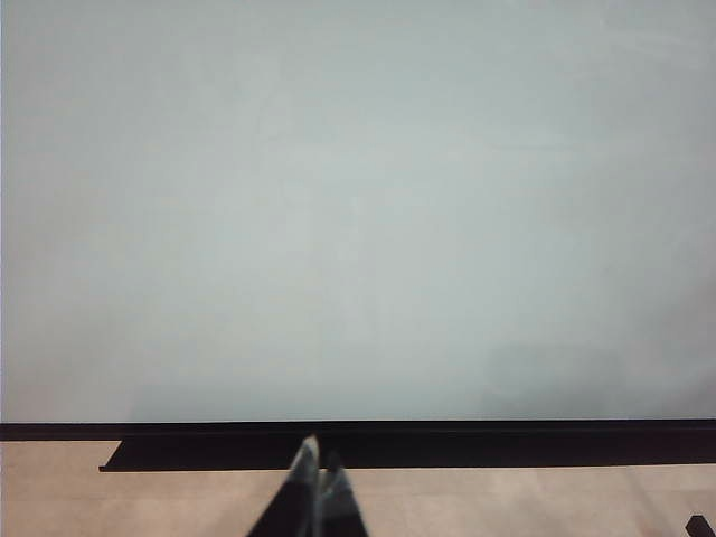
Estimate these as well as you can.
1. Find the real distance, not the image one, between point x=83, y=360 and point x=103, y=267.
Options: 7.5 in | 4.6 in
4.6 in
2. What is the direct line distance between point x=258, y=386 and point x=60, y=100?
Options: 13.2 in | 7.0 in | 25.0 in | 47.2 in
13.2 in
3. Can you tell if point x=105, y=360 is more than 50 in away from the camera?
Options: Yes | No
No
4. Please tell me the depth of point x=60, y=100 as seen from the camera.
Options: 36.6 in | 25.0 in | 17.1 in | 53.6 in
17.1 in
5. Guess how far point x=83, y=360 is from the lens.
Options: 9.9 in | 21.3 in | 2.1 in | 4.6 in
21.3 in
6. i need the depth for point x=103, y=267
Options: 31.0 in | 19.6 in | 12.3 in
19.6 in
